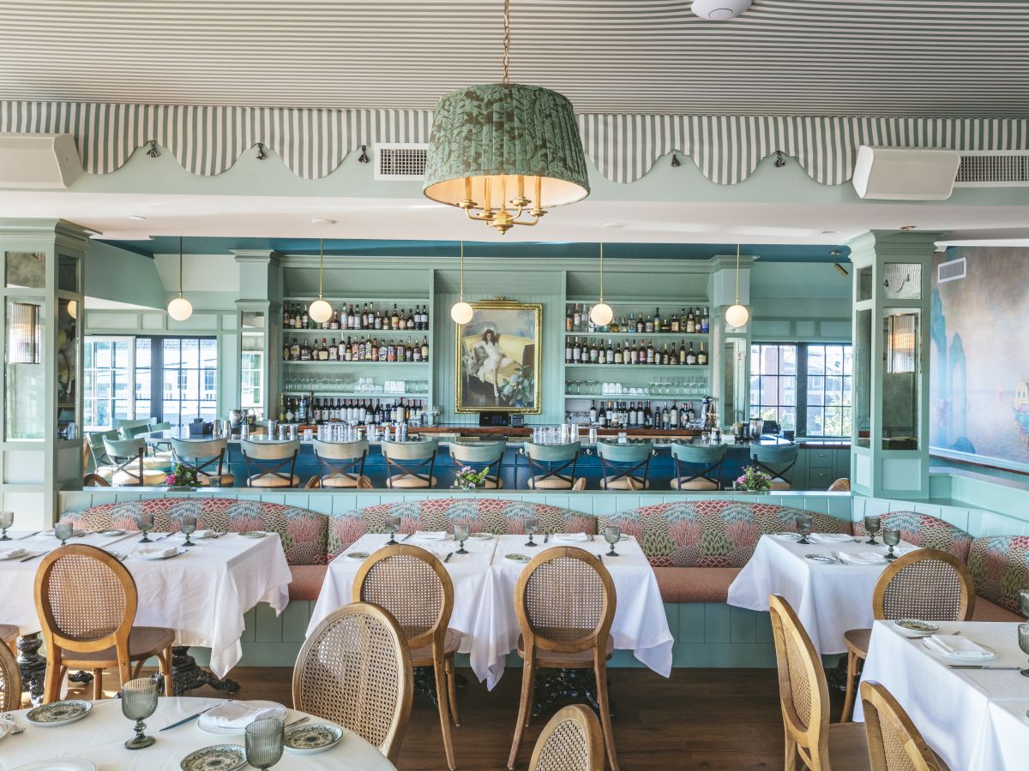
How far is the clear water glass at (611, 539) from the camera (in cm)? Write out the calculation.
Edges: (611, 525), (611, 556)
Actual span ~ 16.2 cm
Span in the image = 556 - 525 = 31 px
Focal length ~ 740 px
Distance from the camera = focal length * actual span / span in the image = 740 * 16.2 / 31 = 386.7 cm
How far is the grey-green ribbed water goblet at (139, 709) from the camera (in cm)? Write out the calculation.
Edges: (138, 678), (144, 748)
Actual span ~ 17.0 cm
Span in the image = sqrt((144 - 138)**2 + (748 - 678)**2) = 70 px
Distance from the camera = focal length * actual span / span in the image = 740 * 17.0 / 70 = 179.7 cm
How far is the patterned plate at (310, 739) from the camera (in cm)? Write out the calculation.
Edges: (284, 736), (342, 736)
Actual span ~ 14.2 cm
Span in the image = 342 - 284 = 58 px
Distance from the camera = focal length * actual span / span in the image = 740 * 14.2 / 58 = 181.2 cm
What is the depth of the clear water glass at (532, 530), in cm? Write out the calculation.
Edges: (532, 517), (530, 546)
Actual span ~ 16.0 cm
Span in the image = sqrt((532 - 530)**2 + (546 - 517)**2) = 29 px
Distance from the camera = focal length * actual span / span in the image = 740 * 16.0 / 29 = 408.3 cm
